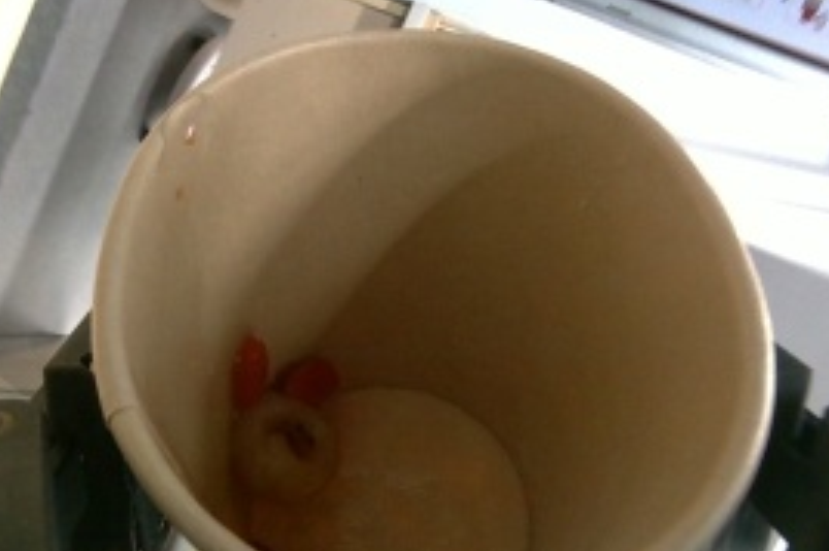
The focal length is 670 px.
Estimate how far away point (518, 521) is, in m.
0.14
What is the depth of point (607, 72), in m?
1.40
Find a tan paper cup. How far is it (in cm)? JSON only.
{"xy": [412, 205], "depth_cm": 13.3}
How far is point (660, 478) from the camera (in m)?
0.08
